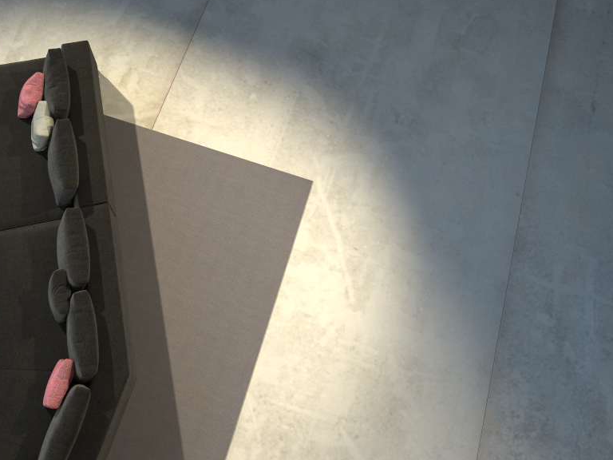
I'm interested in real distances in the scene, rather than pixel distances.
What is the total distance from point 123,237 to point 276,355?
1.65m

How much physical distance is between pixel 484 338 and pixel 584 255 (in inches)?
48.8

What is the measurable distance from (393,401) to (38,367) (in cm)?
278

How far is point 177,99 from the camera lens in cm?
654

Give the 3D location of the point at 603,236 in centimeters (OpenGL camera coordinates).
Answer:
(271, -5, -654)

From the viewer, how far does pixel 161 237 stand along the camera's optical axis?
6.17m

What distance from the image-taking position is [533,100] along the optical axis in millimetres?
6863

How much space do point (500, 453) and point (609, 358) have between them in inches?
49.5

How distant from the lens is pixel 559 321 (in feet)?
20.6

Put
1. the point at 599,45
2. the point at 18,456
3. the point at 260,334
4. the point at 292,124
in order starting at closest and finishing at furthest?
the point at 18,456
the point at 260,334
the point at 292,124
the point at 599,45

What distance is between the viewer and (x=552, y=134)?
6777 millimetres

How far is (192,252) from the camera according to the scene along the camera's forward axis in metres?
6.15

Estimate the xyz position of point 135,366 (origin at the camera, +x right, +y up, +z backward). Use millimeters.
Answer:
(-1335, -1048, -5678)

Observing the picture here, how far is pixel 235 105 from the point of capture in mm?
6571

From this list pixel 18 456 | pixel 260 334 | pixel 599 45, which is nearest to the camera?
pixel 18 456

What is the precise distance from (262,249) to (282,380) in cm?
109

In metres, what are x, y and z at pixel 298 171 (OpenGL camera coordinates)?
(-0.07, 0.54, -6.45)

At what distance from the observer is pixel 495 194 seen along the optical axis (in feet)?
21.5

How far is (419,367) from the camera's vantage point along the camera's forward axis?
20.0ft

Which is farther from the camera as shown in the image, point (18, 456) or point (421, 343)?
point (421, 343)

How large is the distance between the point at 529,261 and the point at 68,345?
12.9 ft

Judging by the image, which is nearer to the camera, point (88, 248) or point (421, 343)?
point (88, 248)

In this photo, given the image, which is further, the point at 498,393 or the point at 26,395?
the point at 498,393
